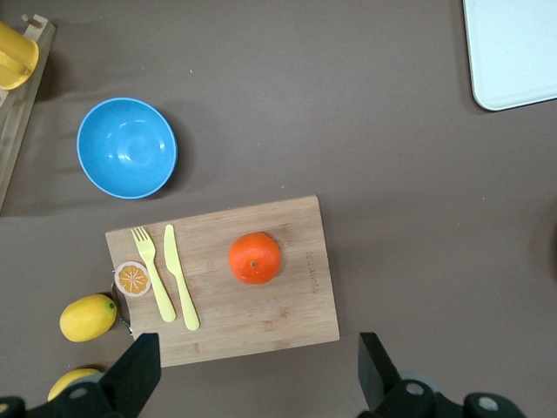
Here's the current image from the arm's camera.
which is smaller irl, the blue bowl @ (x=126, y=141) or the wooden cutting board @ (x=287, y=313)
[1] the wooden cutting board
[2] the blue bowl
Answer: 2
Is the orange @ (x=254, y=256) less than 40 millimetres wide?
[1] Yes
[2] No
Answer: 2
In the picture, is the wooden cutting board @ (x=287, y=313) further left or further right than the blue bowl @ (x=126, y=141)?
[1] right
[2] left
Answer: 1
